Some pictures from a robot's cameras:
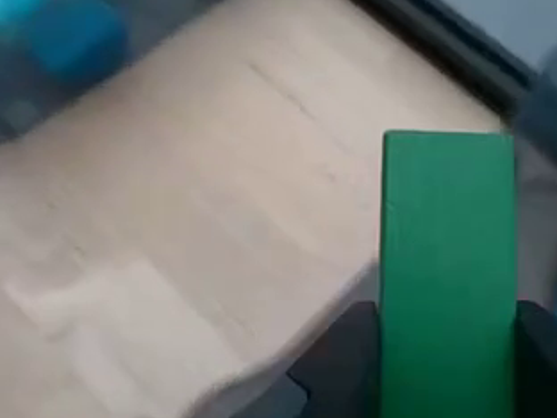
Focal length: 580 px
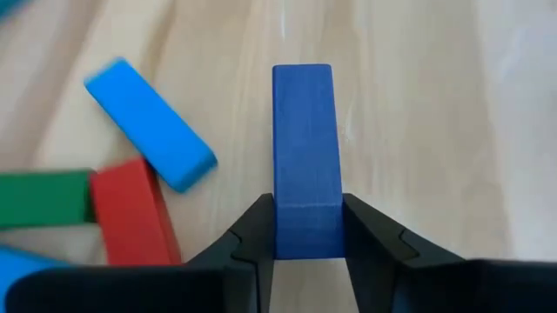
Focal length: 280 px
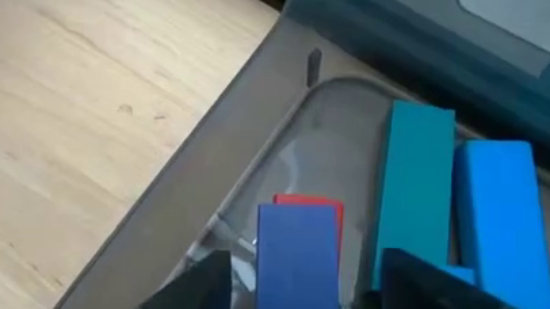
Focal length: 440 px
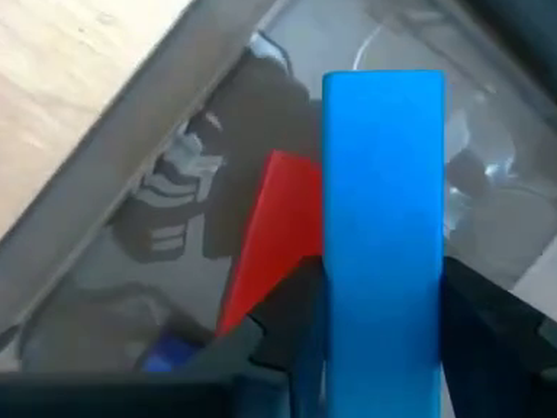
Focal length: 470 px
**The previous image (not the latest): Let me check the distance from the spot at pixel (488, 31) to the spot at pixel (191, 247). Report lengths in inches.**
4.9 inches

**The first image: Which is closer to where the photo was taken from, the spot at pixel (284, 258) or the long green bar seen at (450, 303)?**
the long green bar seen at (450, 303)

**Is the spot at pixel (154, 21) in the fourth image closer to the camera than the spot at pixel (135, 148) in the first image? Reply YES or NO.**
YES

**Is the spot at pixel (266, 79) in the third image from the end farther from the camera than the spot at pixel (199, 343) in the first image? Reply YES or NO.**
NO

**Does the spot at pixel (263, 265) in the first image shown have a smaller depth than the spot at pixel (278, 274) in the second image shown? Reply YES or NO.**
NO

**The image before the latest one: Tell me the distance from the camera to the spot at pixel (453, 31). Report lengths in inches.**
6.0 inches

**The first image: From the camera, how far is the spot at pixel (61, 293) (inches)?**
9.7 inches

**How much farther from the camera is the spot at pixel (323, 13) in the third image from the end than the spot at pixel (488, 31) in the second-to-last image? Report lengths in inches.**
1.3 inches

